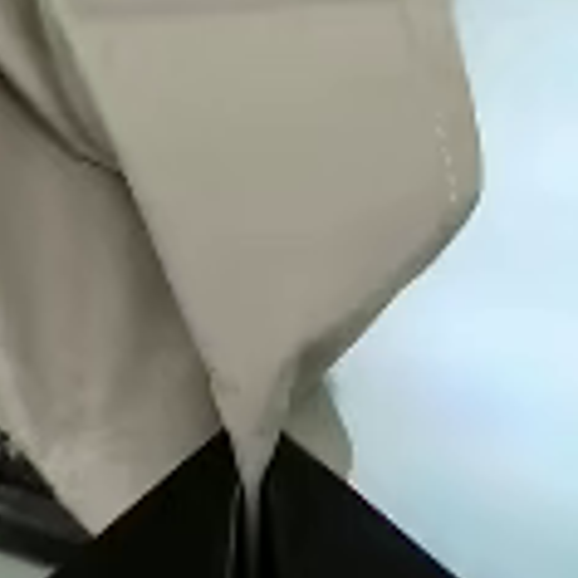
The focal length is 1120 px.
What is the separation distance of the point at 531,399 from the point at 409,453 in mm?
46

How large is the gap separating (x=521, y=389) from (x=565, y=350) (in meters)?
0.019

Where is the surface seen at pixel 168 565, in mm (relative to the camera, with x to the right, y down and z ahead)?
(-13, 30, 119)

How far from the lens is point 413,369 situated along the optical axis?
0.390 meters

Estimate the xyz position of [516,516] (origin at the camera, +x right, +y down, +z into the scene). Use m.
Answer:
(0.076, 0.076, 0.376)

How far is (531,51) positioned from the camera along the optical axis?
14.98 inches

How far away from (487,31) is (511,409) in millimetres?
128

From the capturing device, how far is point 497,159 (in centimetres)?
38.3

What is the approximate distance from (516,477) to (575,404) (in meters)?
0.031

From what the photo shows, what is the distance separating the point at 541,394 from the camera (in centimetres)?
37.5

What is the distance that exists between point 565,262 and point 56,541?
0.720 feet

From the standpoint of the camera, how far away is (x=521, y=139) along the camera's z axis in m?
0.380

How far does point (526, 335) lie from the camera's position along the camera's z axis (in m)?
0.377

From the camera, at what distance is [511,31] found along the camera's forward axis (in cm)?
38.3

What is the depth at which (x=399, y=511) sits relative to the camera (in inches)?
15.34

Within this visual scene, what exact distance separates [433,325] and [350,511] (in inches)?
10.48

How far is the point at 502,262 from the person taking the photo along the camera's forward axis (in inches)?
15.00

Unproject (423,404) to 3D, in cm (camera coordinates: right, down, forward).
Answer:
(4.6, 4.0, 38.8)
